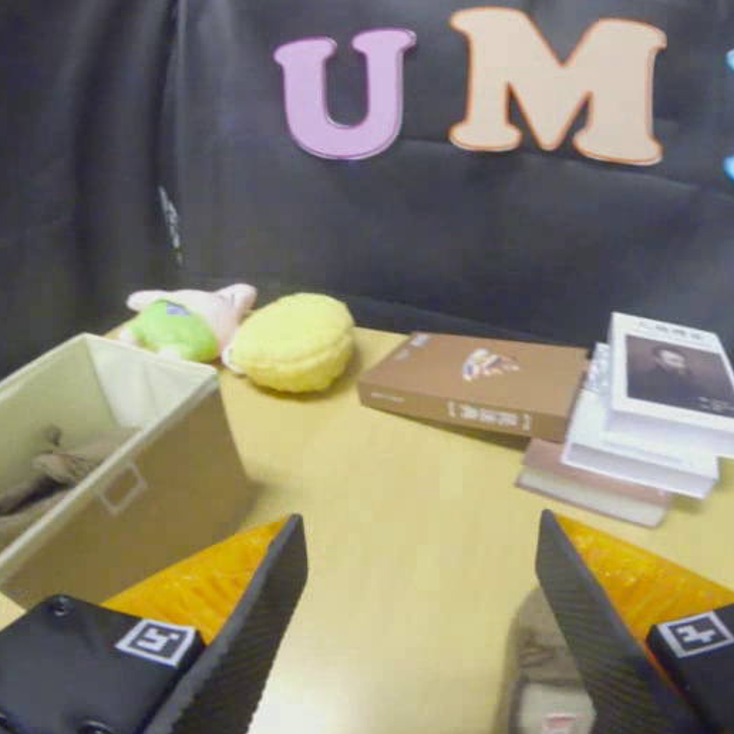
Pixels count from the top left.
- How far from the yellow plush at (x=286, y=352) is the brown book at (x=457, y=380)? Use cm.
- Approximately 21.4 cm.
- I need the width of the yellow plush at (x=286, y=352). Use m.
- Approximately 0.164 m.
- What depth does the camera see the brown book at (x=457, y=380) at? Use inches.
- Approximately 21.8 in.
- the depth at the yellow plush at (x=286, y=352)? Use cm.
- Approximately 56.3 cm.
